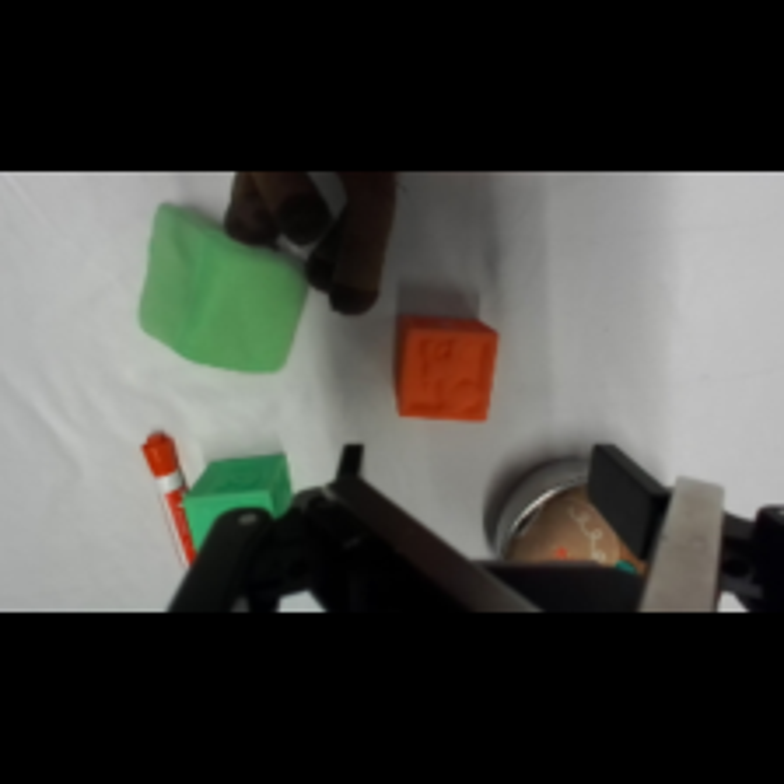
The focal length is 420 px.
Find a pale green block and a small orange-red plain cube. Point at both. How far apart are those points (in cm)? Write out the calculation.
Pale green block: pixel (215, 299), depth ≈ 23.6 cm
Small orange-red plain cube: pixel (446, 365), depth ≈ 24.9 cm
Offset in the image plane ≈ 13.5 cm
Depth offset = 24.9 - 23.6 = 1.3 cm
Straight-line distance = √(offset in the image plane² + depth offset²) = √(13.5² + 1.3²) = 13.6 cm
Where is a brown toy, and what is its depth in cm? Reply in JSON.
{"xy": [348, 257], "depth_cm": 23.0}
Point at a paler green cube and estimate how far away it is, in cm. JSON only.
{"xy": [253, 484], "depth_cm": 27.9}
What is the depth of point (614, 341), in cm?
29.9
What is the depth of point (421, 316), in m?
0.280
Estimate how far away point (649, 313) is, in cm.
29.4
